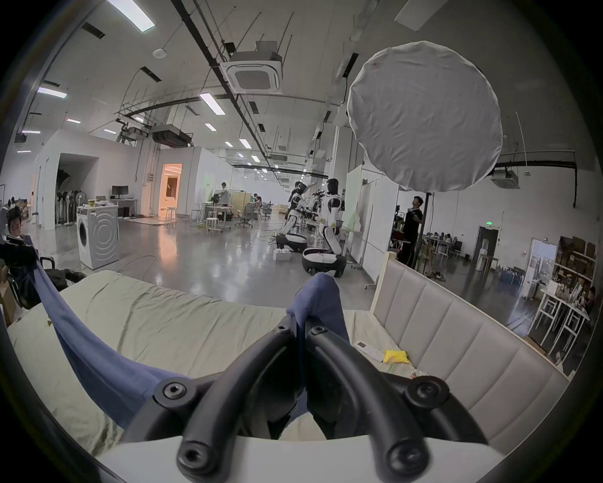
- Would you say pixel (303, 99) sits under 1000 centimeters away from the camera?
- Yes.
